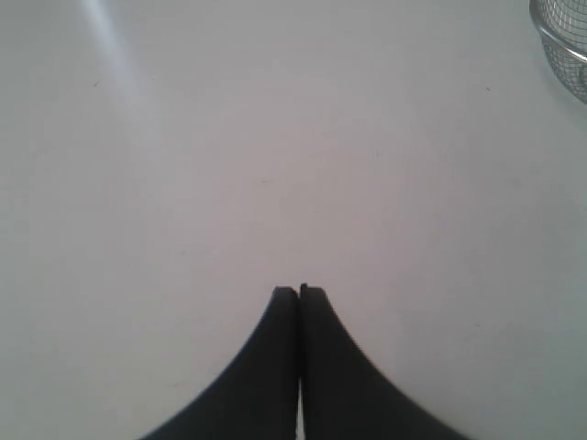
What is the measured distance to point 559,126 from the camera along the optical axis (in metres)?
0.339

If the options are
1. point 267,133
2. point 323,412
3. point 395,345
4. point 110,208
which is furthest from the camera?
point 267,133

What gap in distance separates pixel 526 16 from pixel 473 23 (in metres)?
0.053

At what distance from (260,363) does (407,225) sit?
0.718ft

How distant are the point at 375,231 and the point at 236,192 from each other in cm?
10.2

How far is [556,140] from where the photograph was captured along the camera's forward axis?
0.328 meters

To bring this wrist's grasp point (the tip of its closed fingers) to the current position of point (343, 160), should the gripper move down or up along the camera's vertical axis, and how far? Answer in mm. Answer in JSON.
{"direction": "up", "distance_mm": 61}

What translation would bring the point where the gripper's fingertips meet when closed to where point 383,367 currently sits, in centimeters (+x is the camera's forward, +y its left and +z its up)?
(10.4, -4.4, -5.1)

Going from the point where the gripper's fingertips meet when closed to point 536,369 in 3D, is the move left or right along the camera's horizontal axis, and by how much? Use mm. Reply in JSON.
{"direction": "right", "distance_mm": 114}

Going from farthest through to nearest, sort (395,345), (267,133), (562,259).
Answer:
(267,133) > (562,259) > (395,345)

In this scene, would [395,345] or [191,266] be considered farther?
[191,266]

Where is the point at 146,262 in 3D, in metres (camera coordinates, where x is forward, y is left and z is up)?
(0.283, 0.091, -0.039)

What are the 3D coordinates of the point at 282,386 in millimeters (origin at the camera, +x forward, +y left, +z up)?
(73, 2, -30)

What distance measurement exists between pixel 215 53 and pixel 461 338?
365mm

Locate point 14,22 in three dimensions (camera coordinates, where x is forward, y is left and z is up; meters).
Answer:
(0.578, 0.352, 0.225)

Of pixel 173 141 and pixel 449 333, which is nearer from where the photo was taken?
pixel 449 333

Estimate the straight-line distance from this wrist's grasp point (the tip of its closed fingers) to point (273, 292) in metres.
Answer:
0.130

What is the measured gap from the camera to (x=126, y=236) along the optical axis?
300mm

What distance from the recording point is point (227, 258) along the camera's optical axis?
279 mm

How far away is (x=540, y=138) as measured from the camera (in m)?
0.330

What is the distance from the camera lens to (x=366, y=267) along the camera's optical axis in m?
0.265

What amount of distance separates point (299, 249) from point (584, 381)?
0.514 feet

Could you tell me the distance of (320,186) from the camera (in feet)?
1.037

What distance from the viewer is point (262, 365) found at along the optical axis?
7.9 centimetres

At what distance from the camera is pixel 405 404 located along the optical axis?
0.068 metres

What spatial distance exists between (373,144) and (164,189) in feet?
0.523

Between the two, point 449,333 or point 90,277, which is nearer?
point 449,333
